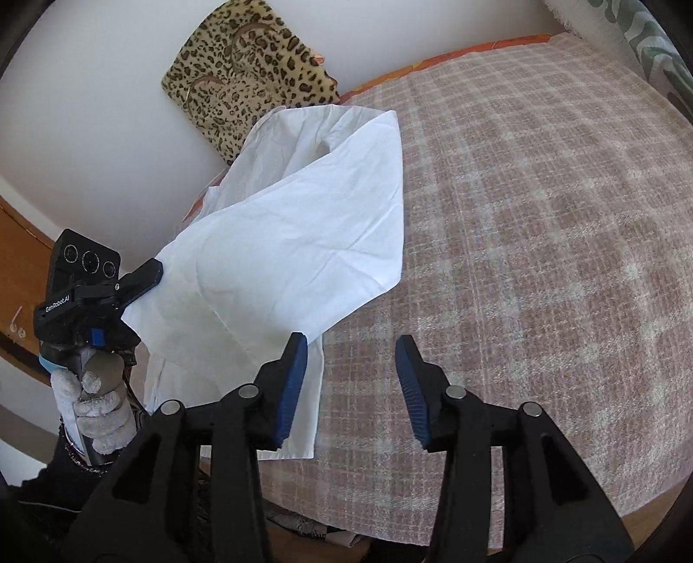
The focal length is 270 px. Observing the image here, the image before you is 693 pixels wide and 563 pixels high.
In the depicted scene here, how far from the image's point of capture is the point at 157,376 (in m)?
0.383

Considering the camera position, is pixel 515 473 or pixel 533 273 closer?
pixel 515 473

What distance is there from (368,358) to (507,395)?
0.103 metres

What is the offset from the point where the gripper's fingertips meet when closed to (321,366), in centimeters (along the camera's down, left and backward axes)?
(3.8, 2.2, -7.8)

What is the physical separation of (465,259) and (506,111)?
19.8cm

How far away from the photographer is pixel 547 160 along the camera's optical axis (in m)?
0.169

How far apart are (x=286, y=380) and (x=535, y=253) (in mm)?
168

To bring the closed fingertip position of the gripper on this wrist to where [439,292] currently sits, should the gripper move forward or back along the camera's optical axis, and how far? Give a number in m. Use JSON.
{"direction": "forward", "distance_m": 0.053}

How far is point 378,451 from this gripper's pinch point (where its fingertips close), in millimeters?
92

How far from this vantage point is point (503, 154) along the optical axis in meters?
0.196

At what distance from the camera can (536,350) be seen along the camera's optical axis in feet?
0.417

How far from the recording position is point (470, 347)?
15.3 centimetres

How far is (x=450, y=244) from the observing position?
19.1 centimetres

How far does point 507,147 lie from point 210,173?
0.889m

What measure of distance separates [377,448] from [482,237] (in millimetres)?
168

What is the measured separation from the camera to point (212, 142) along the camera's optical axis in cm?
58.8

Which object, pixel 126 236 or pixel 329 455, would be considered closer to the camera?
pixel 329 455

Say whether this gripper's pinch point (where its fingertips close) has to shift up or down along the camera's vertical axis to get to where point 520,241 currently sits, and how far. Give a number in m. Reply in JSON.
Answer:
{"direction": "up", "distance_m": 0.059}

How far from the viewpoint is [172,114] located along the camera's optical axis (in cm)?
56.2

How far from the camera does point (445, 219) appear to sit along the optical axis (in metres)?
0.203

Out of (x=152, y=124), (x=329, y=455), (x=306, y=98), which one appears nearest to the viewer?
(x=329, y=455)

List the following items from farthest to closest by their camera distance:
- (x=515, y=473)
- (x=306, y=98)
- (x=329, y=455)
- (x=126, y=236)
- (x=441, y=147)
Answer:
(x=126, y=236) → (x=306, y=98) → (x=441, y=147) → (x=329, y=455) → (x=515, y=473)

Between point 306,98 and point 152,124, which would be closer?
point 306,98

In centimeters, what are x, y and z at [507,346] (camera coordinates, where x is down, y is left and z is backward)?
(4.5, -9.9, -14.0)

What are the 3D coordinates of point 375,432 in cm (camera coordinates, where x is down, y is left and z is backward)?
(11.1, -2.0, -16.3)

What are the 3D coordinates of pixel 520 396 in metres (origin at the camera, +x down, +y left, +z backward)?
(0.072, -0.103, -0.122)

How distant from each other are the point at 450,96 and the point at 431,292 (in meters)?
0.274
